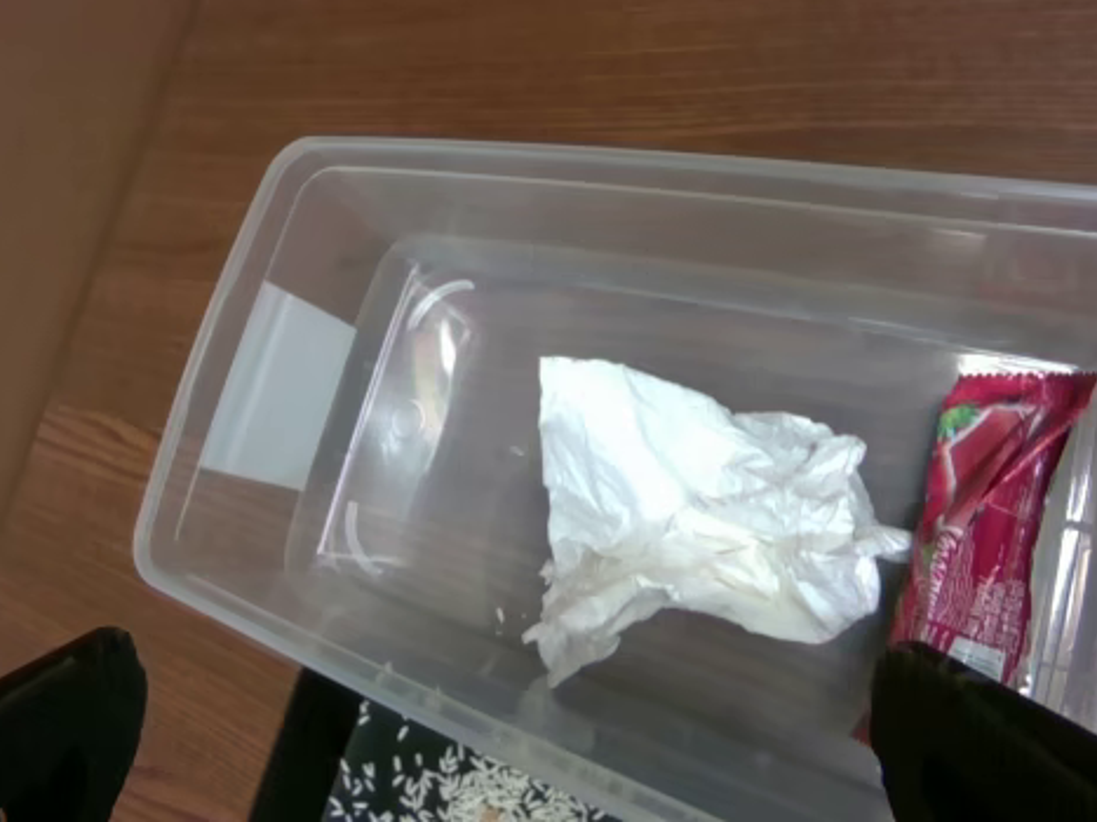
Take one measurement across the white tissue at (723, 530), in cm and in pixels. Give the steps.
Actual span ≈ 12.2 cm
Endpoints: (550, 520), (907, 542)
Apparent span = √((907 − 550)² + (542 − 520)²) = 358 px
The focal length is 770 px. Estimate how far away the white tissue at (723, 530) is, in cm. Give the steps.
Depth = focal length × actual span / apparent span = 770 × 12.2 / 358 = 26.2 cm
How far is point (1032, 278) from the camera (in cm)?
23.0
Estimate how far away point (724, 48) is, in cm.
36.0
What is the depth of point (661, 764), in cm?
28.5
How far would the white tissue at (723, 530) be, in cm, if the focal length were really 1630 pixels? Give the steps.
Depth = focal length × actual span / apparent span = 1630 × 12.2 / 358 = 55.5 cm
